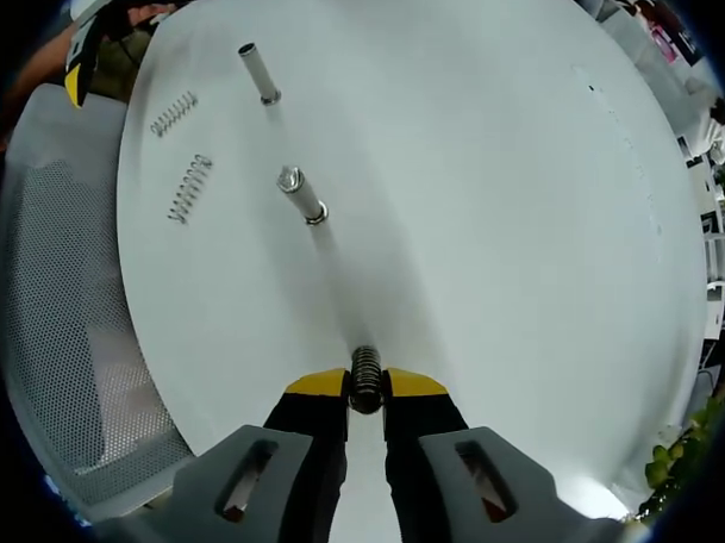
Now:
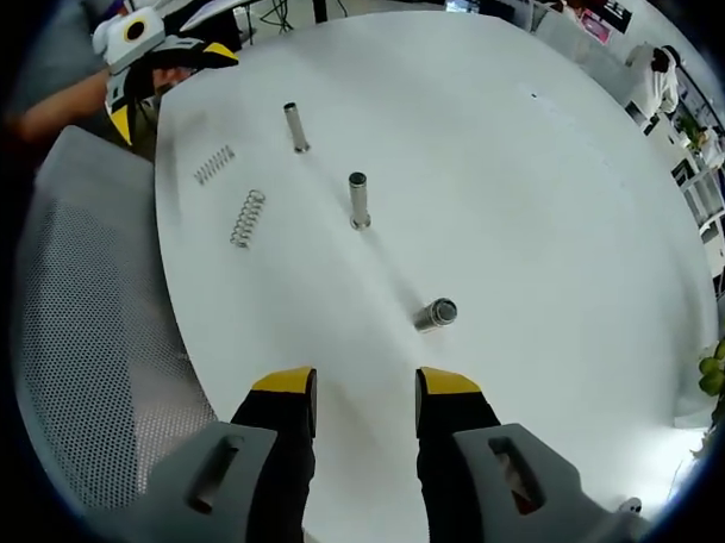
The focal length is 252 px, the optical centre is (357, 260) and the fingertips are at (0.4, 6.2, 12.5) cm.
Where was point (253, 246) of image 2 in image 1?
[191, 222]
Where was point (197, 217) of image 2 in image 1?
[148, 176]
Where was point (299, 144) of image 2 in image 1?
[266, 94]
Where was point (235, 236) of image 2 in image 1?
[174, 207]
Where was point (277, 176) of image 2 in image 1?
[236, 133]
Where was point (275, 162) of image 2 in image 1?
[238, 114]
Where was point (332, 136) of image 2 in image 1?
[313, 85]
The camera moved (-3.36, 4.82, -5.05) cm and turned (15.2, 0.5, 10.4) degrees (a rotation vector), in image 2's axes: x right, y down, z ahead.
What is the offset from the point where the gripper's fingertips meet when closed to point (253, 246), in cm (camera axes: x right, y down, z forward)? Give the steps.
In image 1: (191, 222)
Lens distortion: noticeable, but triangulation still works here
With the camera's turn undone = (191, 222) rotated by (-15.2, -0.5, -10.4) degrees = (188, 320)
Parallax in y = 320 − 246 = 74 px
Pixels from centre = 320 − 260 = 60 px
Depth = (focal length × move down − pixels from centre × move ahead) / parallax = (252 × 4.82 − 60 × (-5.05)) / 74 = (1214.64 − (-303)) / 74 = 1517.64 / 74 = 20.5 cm
Right of the camera ≈ -9.0 cm
Down from the camera ≈ -1.2 cm
Offset = (right, down, depth) − fingertips = (-9.0, -1.2, 20.5) − (0.4, 6.2, 12.5) = (-9.4, -7.4, 8.0) cm
Between the fingers? no
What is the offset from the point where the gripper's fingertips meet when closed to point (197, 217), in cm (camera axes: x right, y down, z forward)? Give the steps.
In image 1: (148, 176)
Lens distortion: too large to triangulate
Depth ≈ 22.3 cm
Right of the camera ≈ -16.8 cm
Down from the camera ≈ -4.6 cm
Offset = (right, down, depth) − fingertips = (-16.8, -4.6, 22.3) − (0.4, 6.2, 12.5) = (-17.2, -10.8, 9.8) cm
Between the fingers? no
